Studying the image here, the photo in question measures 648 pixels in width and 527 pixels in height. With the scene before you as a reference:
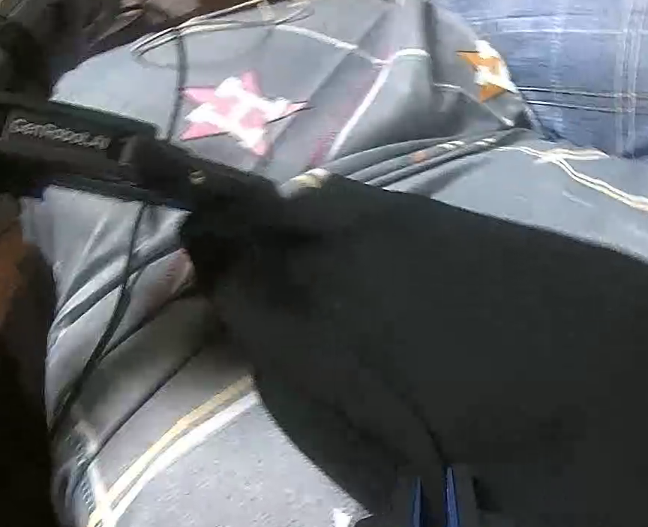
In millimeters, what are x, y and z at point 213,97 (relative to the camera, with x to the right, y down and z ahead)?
(-90, -132, 342)

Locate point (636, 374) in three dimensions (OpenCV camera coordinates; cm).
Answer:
(9.0, 2.9, 10.9)

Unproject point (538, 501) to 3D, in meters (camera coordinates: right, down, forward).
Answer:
(0.051, 0.057, 0.093)

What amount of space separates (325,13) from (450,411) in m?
0.468

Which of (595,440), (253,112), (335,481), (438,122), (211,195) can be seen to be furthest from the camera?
(438,122)

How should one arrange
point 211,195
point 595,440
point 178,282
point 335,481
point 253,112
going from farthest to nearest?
point 253,112
point 178,282
point 211,195
point 335,481
point 595,440

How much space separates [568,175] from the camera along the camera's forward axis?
0.310 meters

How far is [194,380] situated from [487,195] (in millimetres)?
215

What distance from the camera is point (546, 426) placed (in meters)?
0.108

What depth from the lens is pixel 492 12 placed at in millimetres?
458

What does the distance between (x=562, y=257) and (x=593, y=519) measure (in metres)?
0.104

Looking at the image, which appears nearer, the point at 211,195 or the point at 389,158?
the point at 211,195

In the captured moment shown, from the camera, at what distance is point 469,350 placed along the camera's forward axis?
0.138 metres

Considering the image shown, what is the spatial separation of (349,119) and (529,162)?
148 mm

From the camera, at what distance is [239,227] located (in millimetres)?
184

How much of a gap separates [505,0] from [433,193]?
0.315m

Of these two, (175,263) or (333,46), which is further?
(333,46)

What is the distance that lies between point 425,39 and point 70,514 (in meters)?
0.459

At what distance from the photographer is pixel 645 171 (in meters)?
0.329

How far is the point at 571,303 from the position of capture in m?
0.139

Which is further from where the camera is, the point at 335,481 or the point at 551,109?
the point at 551,109

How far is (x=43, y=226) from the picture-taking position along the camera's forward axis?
29.4cm

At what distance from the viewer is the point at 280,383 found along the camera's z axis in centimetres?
16.7
